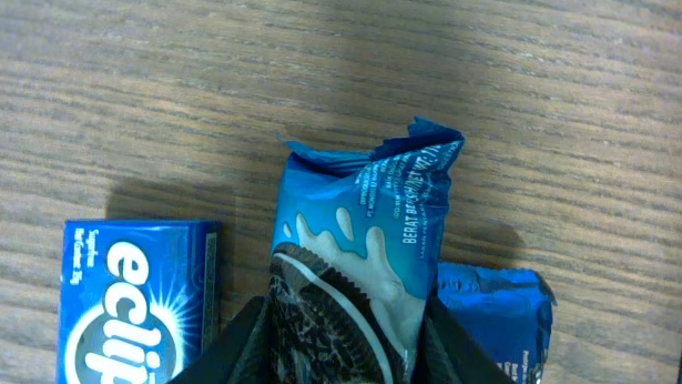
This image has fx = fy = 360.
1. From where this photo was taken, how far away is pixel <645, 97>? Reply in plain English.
The distance between the lens and pixel <645, 97> is 123 millimeters.
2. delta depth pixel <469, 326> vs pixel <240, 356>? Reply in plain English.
The distance from the camera to pixel <469, 326> exceeds that to pixel <240, 356> by 33 millimeters.
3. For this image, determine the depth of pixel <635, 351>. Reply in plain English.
Along the camera's viewing axis, pixel <635, 351> is 119 millimeters out.
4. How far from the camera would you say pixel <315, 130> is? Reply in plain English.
The distance from the camera to pixel <315, 130> is 121 millimeters.
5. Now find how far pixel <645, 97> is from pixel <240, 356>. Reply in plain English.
Straight-line distance, pixel <240, 356> to pixel <645, 97>: 151 millimeters.
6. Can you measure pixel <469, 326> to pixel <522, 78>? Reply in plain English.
In the real scene, pixel <469, 326> and pixel <522, 78> are separated by 84 millimeters, point to point.
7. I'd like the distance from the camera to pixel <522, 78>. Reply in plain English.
Relative to the camera, pixel <522, 78> sits at a depth of 123 millimeters.
